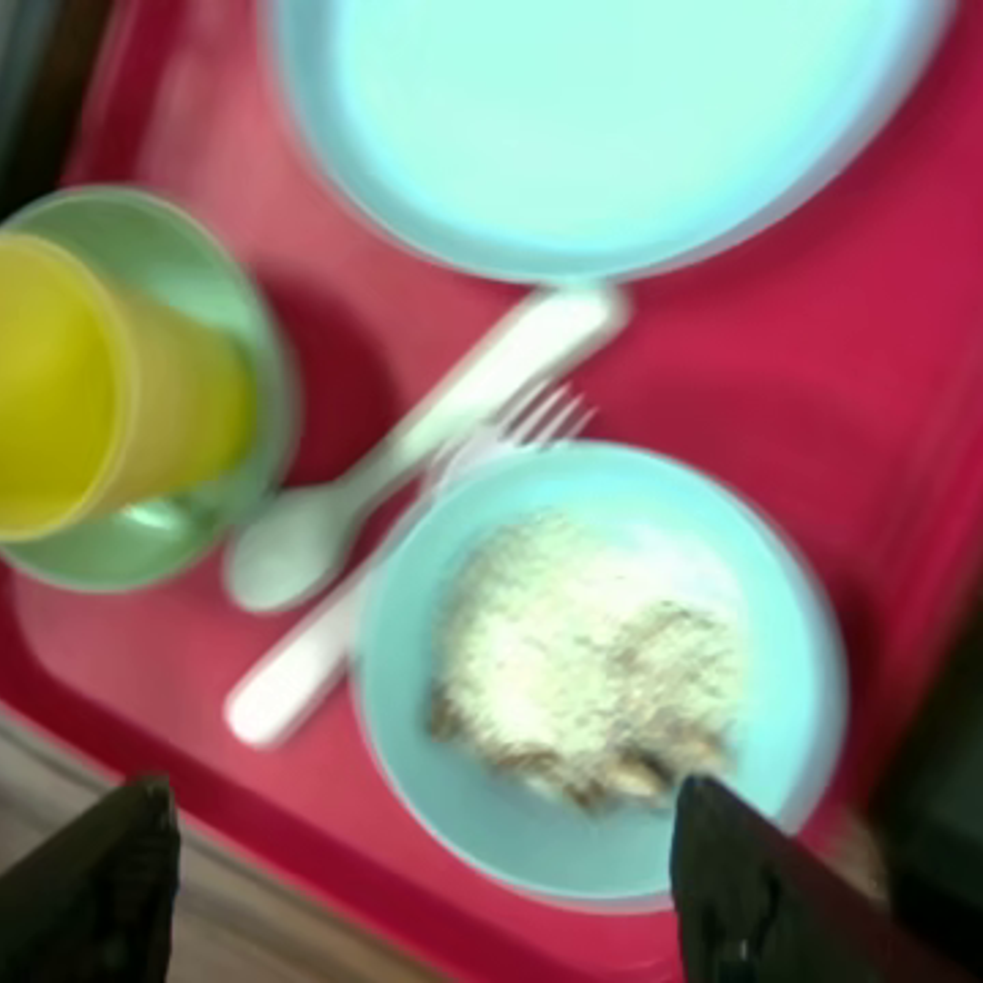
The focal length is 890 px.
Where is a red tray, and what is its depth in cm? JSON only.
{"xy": [847, 364], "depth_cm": 24.5}
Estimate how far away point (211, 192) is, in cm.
29.9
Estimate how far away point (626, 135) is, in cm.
25.7
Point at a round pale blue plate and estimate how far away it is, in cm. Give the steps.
Position in the image: (561, 137)
Opposite edges: (307, 140), (866, 140)
Apparent size = 866 - 307 = 559 px
Real size ≈ 15.5 cm
Distance from the camera = focal length * real size / apparent size = 890 * 15.5 / 559 = 24.7 cm
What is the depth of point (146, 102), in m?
0.301
